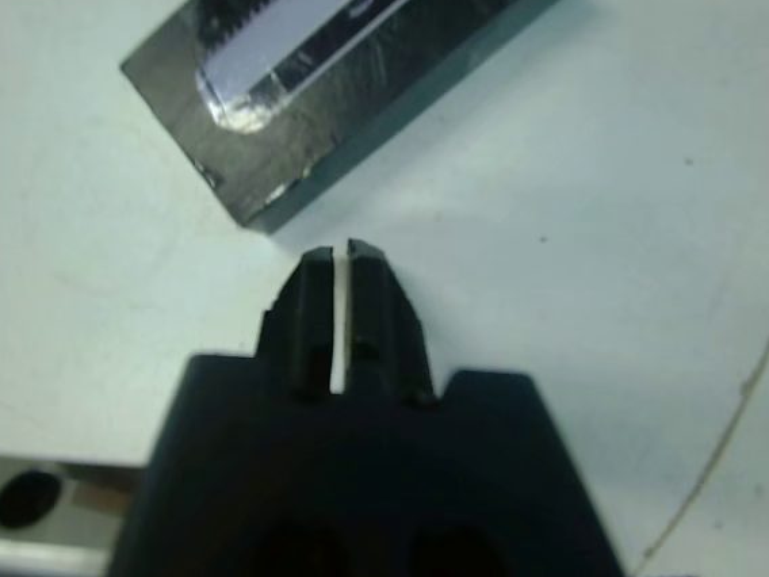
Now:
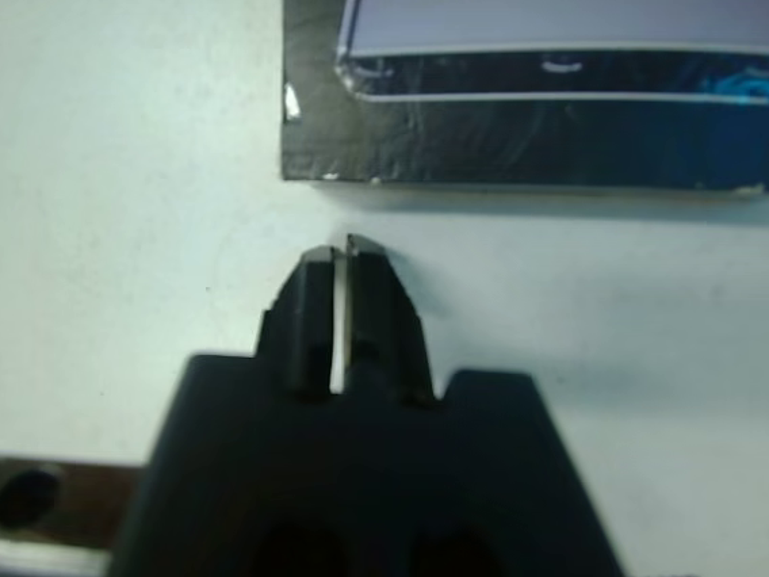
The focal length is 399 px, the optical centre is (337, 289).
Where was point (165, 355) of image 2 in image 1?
[2, 275]
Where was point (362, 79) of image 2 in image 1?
moved
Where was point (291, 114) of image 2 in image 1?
moved
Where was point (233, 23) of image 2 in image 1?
out of view
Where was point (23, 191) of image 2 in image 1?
out of view
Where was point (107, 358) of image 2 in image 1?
out of view
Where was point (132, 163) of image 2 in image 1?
out of view
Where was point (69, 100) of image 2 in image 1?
out of view
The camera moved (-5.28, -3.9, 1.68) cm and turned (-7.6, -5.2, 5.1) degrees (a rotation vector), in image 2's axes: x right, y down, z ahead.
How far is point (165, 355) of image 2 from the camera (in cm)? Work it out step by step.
Same point in image 1: (2, 275)
Lens distortion: small
Corrected for the turn = (2, 275) rotated by (7.6, 5.2, -5.1) degrees = (55, 251)
Shift in x = 55 - 165 = -110 px
Pixels from centre = 55 - 337 = -282 px
Depth = (focal length * move right - pixels from centre * move ahead) / shift = (399 * (-5.28) - (-282) * 1.68) / (-110) = (-2106.72 - (-473.76)) / (-110) = -1632.96 / (-110) = 14.8 cm
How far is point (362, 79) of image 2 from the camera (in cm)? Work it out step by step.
Same point in image 1: it moved, so can't triangulate
Depth by eye ≈ 9.1 cm
